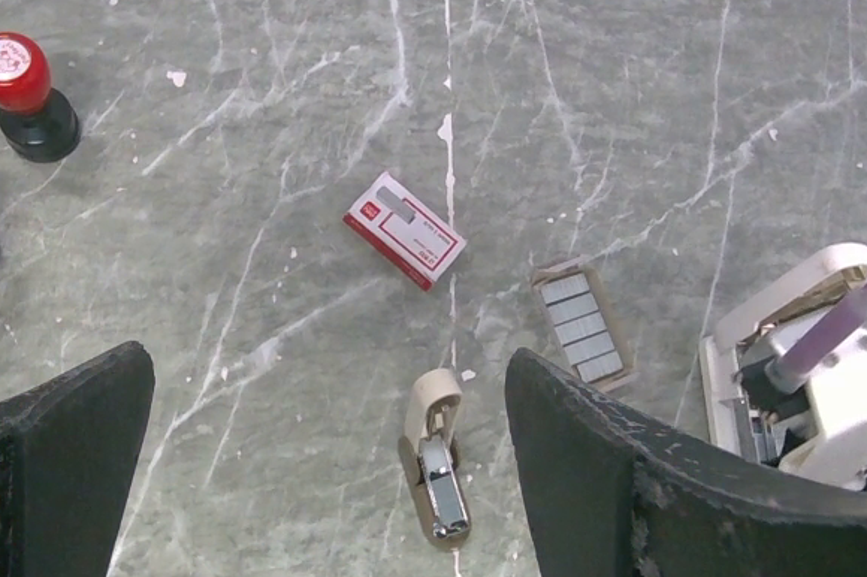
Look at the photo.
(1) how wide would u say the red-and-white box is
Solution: 4.0 cm
